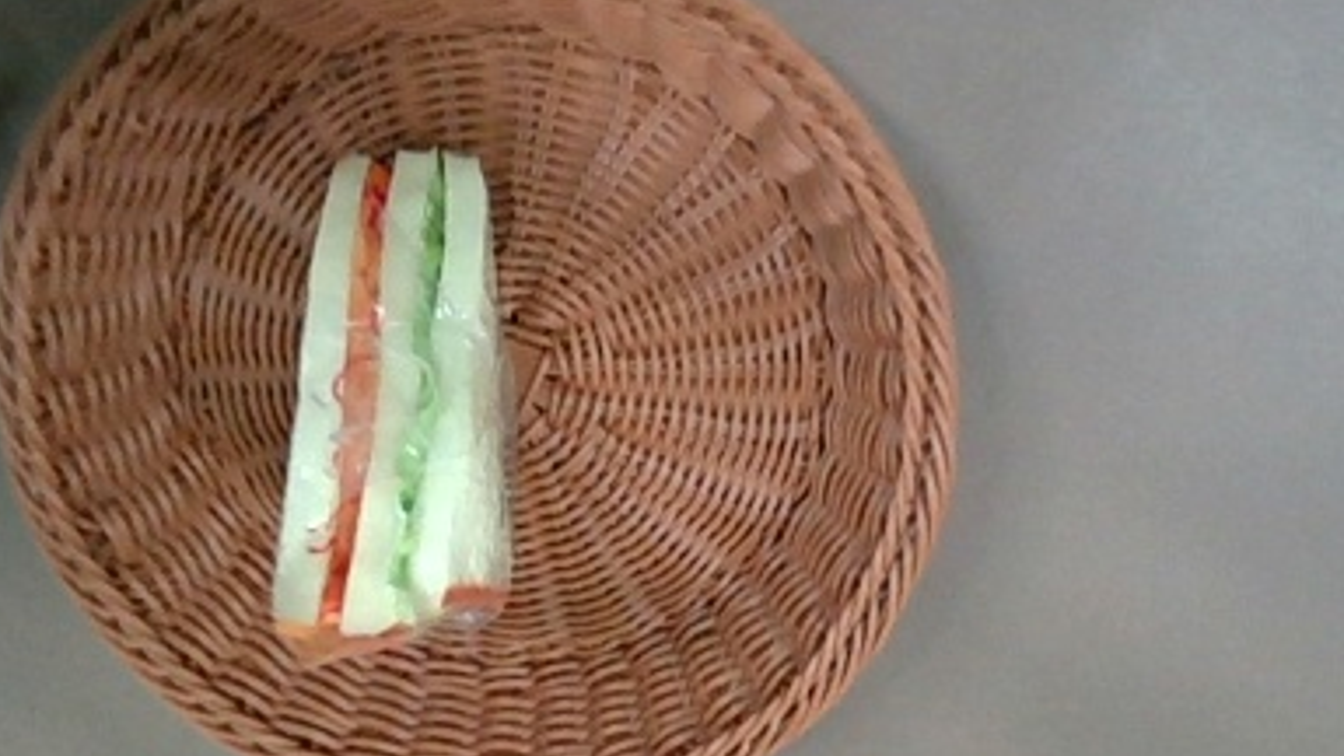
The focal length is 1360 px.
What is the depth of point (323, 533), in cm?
34.9
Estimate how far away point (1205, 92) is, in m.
0.43
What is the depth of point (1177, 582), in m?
0.47
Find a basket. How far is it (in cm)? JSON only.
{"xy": [694, 330], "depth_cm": 43.4}
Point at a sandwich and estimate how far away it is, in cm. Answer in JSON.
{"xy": [390, 397], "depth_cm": 37.3}
